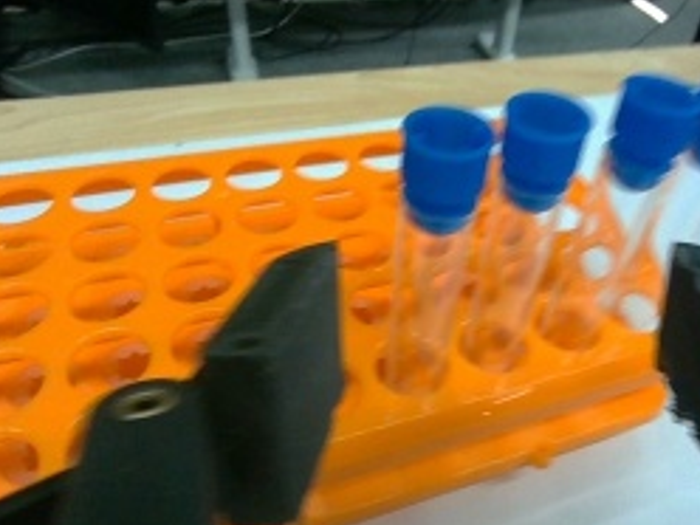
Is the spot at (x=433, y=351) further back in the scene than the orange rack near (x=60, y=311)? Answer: no
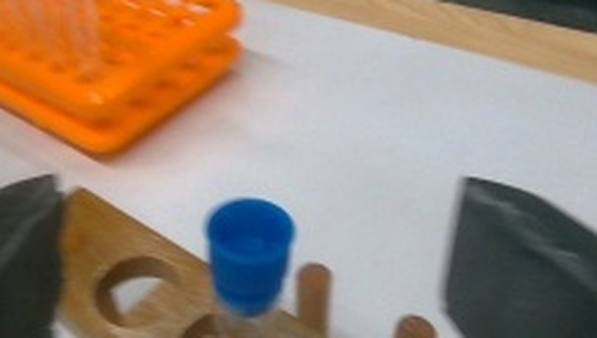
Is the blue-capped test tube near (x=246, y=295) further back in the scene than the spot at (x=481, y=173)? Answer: no
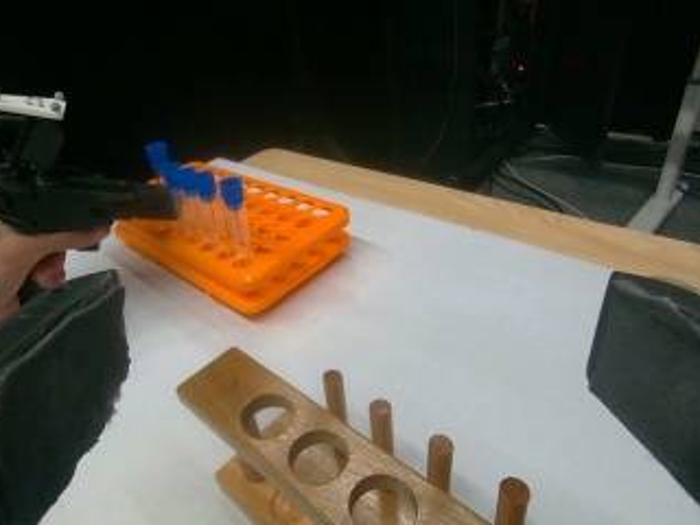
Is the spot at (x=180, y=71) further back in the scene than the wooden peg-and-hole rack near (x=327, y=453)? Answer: yes
